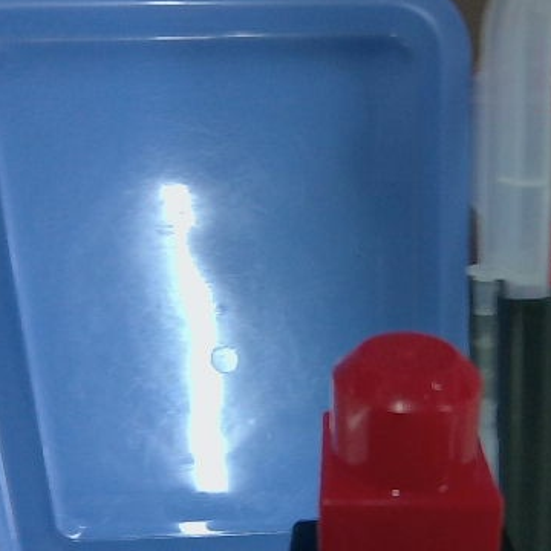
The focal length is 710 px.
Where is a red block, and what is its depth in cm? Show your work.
Pixel: (409, 528)
Endpoints: (320, 502), (502, 502)
Apparent size = 502 - 320 = 182 px
Actual size ≈ 3.1 cm
Distance from the camera = focal length · actual size / apparent size = 710 · 3.1 / 182 = 12.1 cm
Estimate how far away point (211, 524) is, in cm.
42.9
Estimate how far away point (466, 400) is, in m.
0.125
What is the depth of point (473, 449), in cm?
13.0
